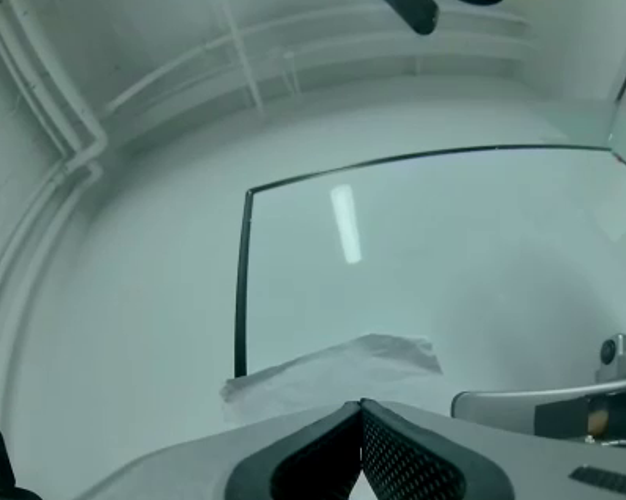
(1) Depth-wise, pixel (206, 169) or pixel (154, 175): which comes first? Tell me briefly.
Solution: In the depth comparison of pixel (206, 169) and pixel (154, 175), the closer one is pixel (206, 169).
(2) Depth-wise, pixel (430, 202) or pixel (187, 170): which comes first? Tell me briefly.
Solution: In the depth comparison of pixel (430, 202) and pixel (187, 170), the closer one is pixel (430, 202).
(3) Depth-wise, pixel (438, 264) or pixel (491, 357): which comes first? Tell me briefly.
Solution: In the depth comparison of pixel (438, 264) and pixel (491, 357), the closer one is pixel (491, 357).
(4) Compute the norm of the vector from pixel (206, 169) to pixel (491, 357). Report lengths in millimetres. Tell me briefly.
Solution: The distance of pixel (206, 169) from pixel (491, 357) is about 1598 mm.
